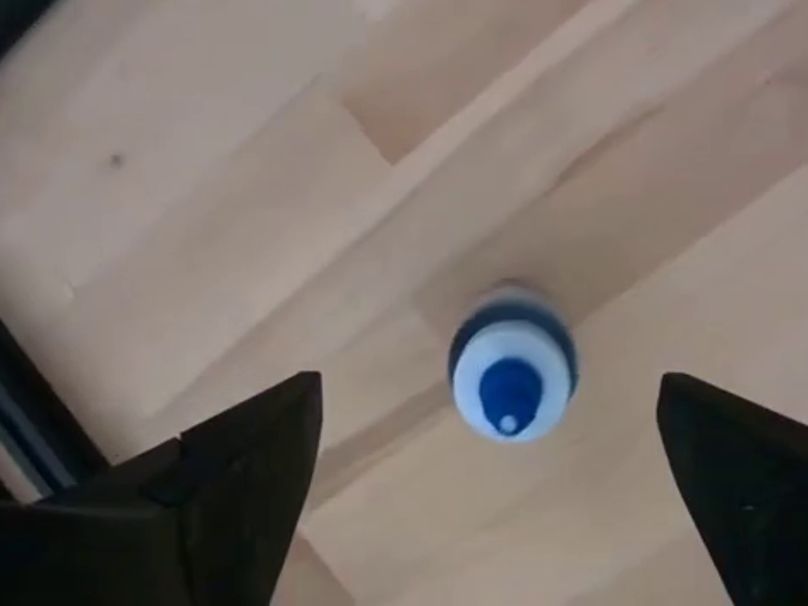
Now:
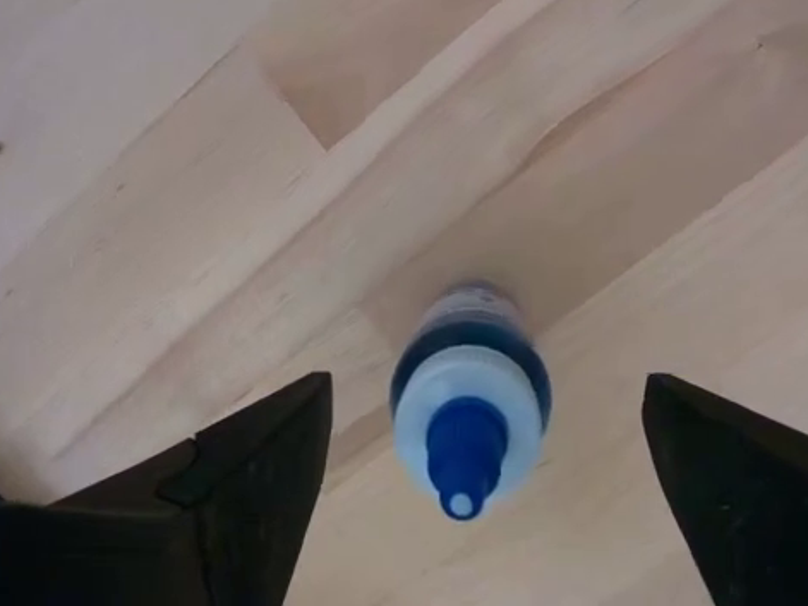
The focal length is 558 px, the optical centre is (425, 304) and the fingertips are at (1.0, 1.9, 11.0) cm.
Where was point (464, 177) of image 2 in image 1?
[506, 192]
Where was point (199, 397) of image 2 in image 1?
[276, 373]
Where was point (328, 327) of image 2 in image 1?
[387, 317]
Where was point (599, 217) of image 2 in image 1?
[624, 228]
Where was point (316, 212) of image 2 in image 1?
[380, 218]
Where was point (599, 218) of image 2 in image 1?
[624, 229]
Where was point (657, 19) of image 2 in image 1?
[678, 58]
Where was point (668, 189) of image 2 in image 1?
[685, 205]
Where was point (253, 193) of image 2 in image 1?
[327, 201]
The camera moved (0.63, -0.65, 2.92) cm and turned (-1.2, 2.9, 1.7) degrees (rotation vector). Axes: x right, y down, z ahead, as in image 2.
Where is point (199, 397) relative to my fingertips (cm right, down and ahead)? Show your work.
Same point in image 1: (276, 373)
Lens distortion: small
Corrected for the turn = (276, 373) rotated by (1.2, -2.9, -1.7) degrees = (248, 367)
Shift in x = 248 - 199 = 49 px
Pixels from centre = 248 - 425 = -177 px
Depth = (focal length × move right - pixels from centre × move ahead) / shift = (558 × 0.63 - (-177) × 2.92) / 49 = (351.54 - (-516.84)) / 49 = 868.38 / 49 = 17.7 cm
Right of the camera = (x - centre x) × depth / focal length = (199 - 425) × 17.7 / 558 = -7.2 cm
Down from the camera = (y - centre y) × depth / focal length = (397 - 304) × 17.7 / 558 = 2.9 cm
From the fingertips = (right, down, depth) - fingertips = (-7.2, 2.9, 17.7) - (1.0, 1.9, 11.0) = (-8.2, 1.0, 6.7) cm
Between the fingers? no
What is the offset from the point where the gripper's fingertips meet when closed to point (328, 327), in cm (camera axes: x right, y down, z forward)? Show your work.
Same point in image 1: (387, 317)
Lens distortion: small
Corrected for the turn = (387, 317) rotated by (1.2, -2.9, -1.7) degrees = (359, 307)
Shift in x = 359 - 328 = 31 px
Pixels from centre = 359 - 425 = -66 px
Depth = (focal length × move right - pixels from centre × move ahead) / shift = (558 × 0.63 - (-66) × 2.92) / 31 = (351.54 - (-192.72)) / 31 = 544.26 / 31 = 17.6 cm
Right of the camera = (x - centre x) × depth / focal length = (328 - 425) × 17.6 / 558 = -3.1 cm
Down from the camera = (y - centre y) × depth / focal length = (327 - 304) × 17.6 / 558 = 0.7 cm
From the fingertips = (right, down, depth) - fingertips = (-3.1, 0.7, 17.6) - (1.0, 1.9, 11.0) = (-4.1, -1.2, 6.6) cm
Between the fingers? no
